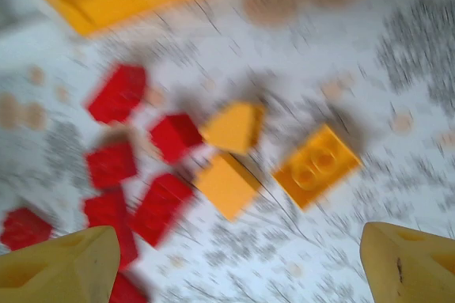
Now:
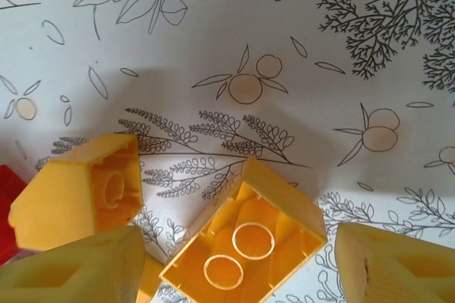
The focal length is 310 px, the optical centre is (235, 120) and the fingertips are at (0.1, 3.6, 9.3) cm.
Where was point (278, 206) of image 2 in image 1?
[343, 144]
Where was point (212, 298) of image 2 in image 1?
[293, 192]
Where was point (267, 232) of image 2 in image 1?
[334, 159]
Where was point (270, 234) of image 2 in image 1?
[335, 160]
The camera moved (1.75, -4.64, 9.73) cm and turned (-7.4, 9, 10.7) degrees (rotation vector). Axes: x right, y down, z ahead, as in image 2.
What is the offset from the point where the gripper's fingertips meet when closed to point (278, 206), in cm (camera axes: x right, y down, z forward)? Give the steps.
In image 1: (343, 144)
Lens distortion: small
Corrected for the turn = (343, 144) rotated by (7.4, -9, -10.7) degrees = (290, 89)
Shift in y = 89 − 206 = -117 px
Pixels from centre = 89 − 120 = -31 px
Depth = (focal length × move down − pixels from centre × move ahead) / shift = (310 × (-4.64) − (-31) × 9.73) / (-117) = (-1438.4 − (-301.63)) / (-117) = -1136.77 / (-117) = 9.7 cm
Right of the camera = (x − centre x) × depth / focal length = (278 − 235) × 9.7 / 310 = 1.3 cm
Down from the camera = (y − centre y) × depth / focal length = (206 − 120) × 9.7 / 310 = 2.7 cm
Offset = (right, down, depth) − fingertips = (1.3, 2.7, 9.7) − (0.1, 3.6, 9.3) = (1.2, -0.9, 0.4) cm
If I closed now, would that point be between the fingertips? maybe
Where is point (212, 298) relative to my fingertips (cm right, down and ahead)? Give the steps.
In image 1: (293, 192)
Lens distortion: small
Corrected for the turn = (293, 192) rotated by (7.4, -9, -10.7) degrees = (251, 143)
Shift in y = 143 − 298 = -155 px
Pixels from centre = 143 − 120 = 23 px
Depth = (focal length × move down − pixels from centre × move ahead) / shift = (310 × (-4.64) − 23 × 9.73) / (-155) = (-1438.4 − 223.79) / (-155) = -1662.19 / (-155) = 10.7 cm
Right of the camera = (x − centre x) × depth / focal length = (212 − 235) × 10.7 / 310 = -0.8 cm
Down from the camera = (y − centre y) × depth / focal length = (298 − 120) × 10.7 / 310 = 6.1 cm
Offset = (right, down, depth) − fingertips = (-0.8, 6.1, 10.7) − (0.1, 3.6, 9.3) = (-0.9, 2.5, 1.4) cm
If I closed now, would that point be between the fingertips? no
